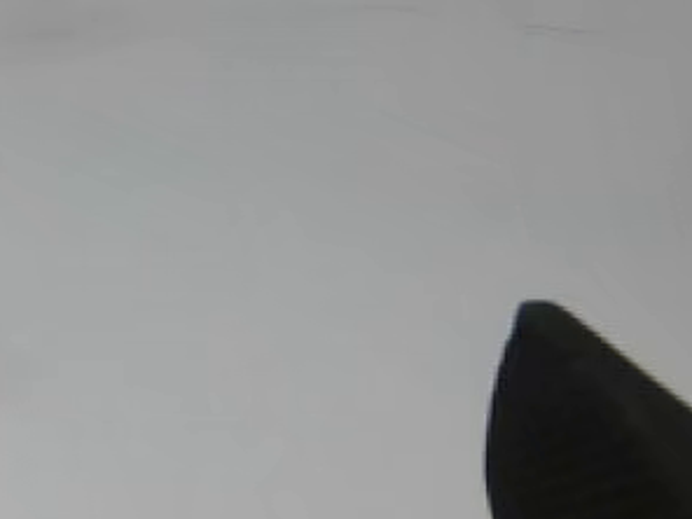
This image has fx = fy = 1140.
<question>What's the camera's distance to point 66,17?</question>
<answer>0.435 m.</answer>
<question>Tell me which of point 265,407 and point 522,213 is more distant from the lens.</question>
<answer>Point 522,213.</answer>
<question>How big is the depth gap between point 428,134 and point 620,393?</question>
<answer>0.323 m.</answer>
<question>Tell me how far into the scene point 87,258 sits, measured from the camera.</question>
<answer>0.376 m.</answer>
